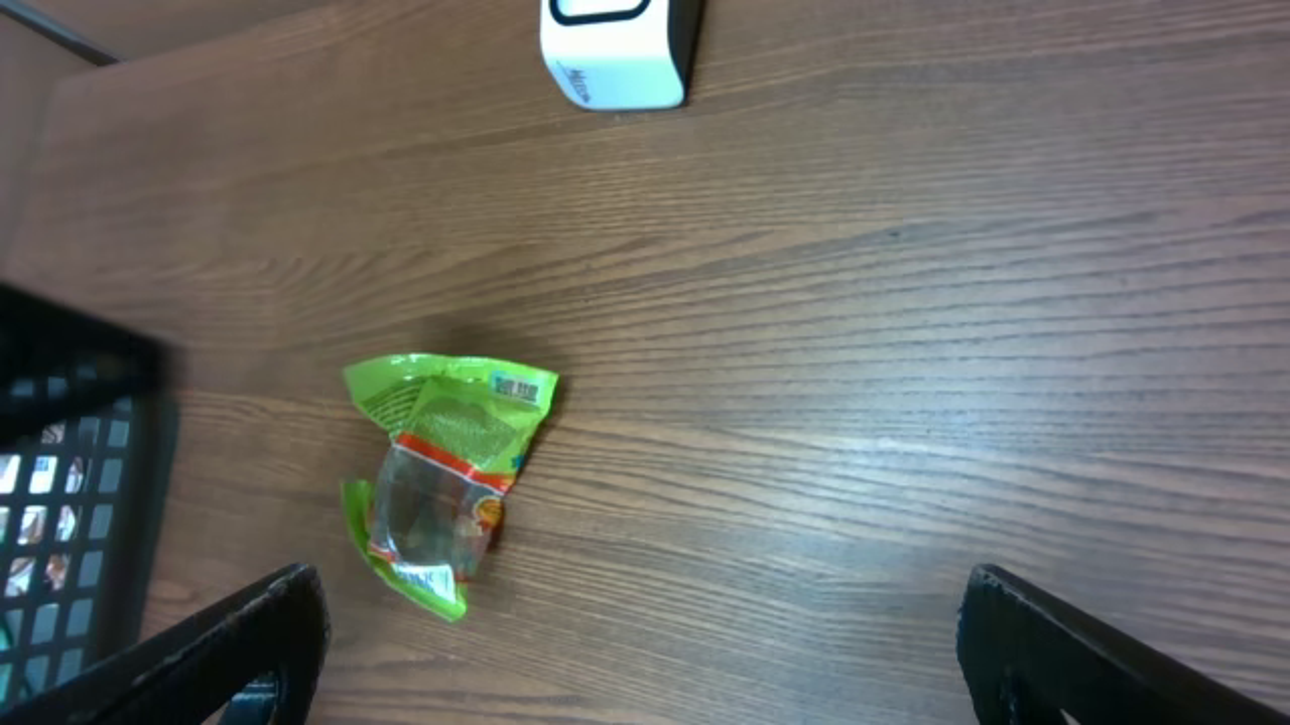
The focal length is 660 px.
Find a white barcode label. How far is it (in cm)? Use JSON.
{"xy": [517, 389], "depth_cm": 41.9}
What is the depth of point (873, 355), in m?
0.35
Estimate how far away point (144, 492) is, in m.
0.56
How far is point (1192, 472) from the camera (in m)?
0.29
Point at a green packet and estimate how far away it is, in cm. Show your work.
Pixel: (458, 409)
Endpoints: (373, 568), (460, 360)
Apparent size = √((460 - 373)² + (568 - 360)²) = 225 px
True size ≈ 13.8 cm
Depth = focal length × true size / apparent size = 660 × 13.8 / 225 = 40.5 cm
